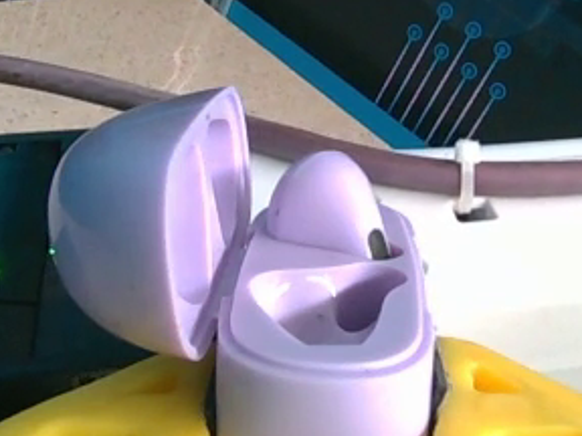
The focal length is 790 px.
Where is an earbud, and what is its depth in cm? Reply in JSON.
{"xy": [322, 204], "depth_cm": 8.7}
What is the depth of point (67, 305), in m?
0.132
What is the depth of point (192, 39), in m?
0.831
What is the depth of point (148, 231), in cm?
7.0
